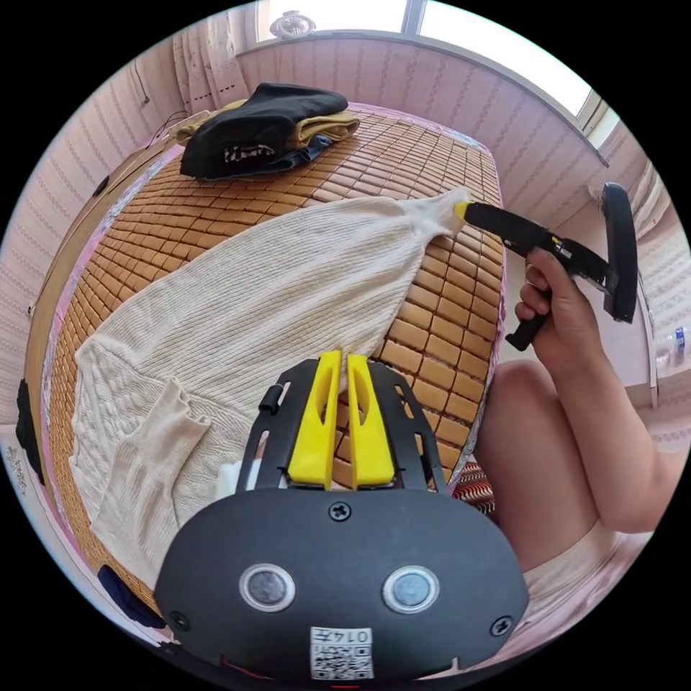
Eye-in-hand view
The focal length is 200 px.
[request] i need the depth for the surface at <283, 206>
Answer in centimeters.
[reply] about 23.4 cm
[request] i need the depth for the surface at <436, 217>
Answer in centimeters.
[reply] about 22.3 cm
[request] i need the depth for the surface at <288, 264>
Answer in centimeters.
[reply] about 20.2 cm
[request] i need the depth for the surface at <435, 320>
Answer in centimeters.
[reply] about 20.8 cm
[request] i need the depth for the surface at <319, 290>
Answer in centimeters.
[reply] about 19.9 cm
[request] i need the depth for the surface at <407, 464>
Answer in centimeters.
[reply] about 6.3 cm
